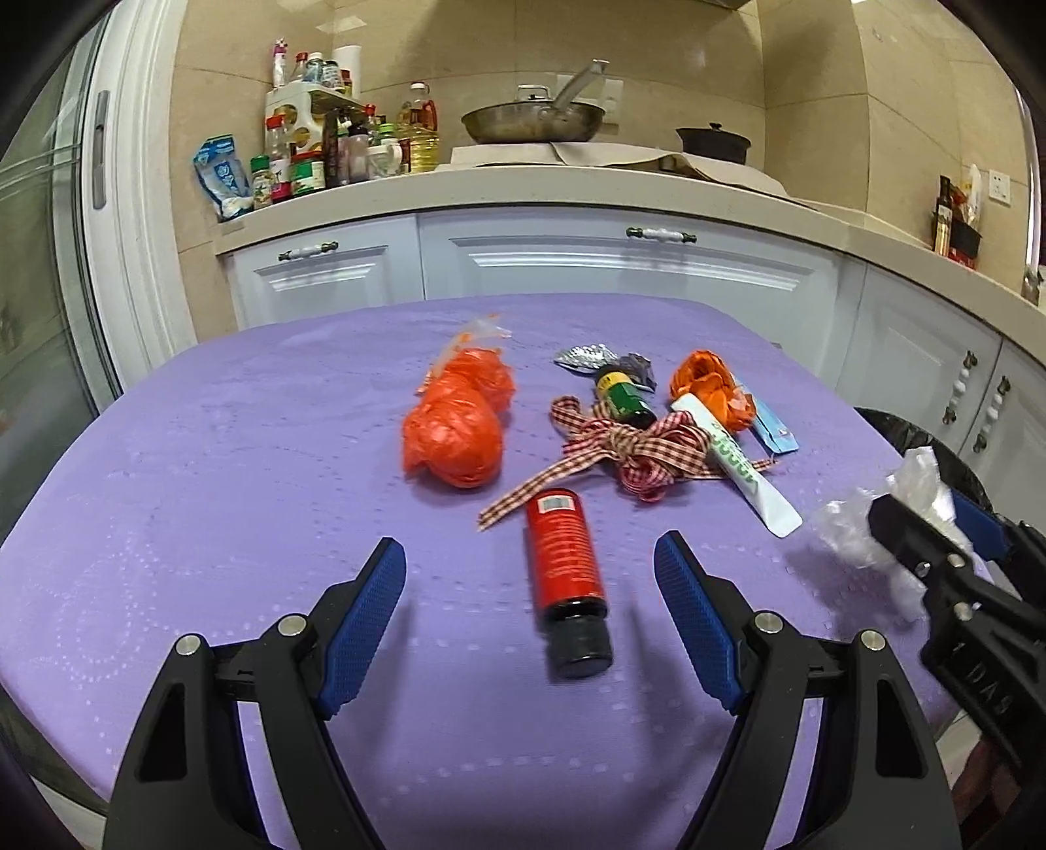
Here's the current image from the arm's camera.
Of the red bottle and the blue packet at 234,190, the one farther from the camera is the blue packet.
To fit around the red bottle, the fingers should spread 2 cm.
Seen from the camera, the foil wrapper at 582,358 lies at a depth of 29 cm.
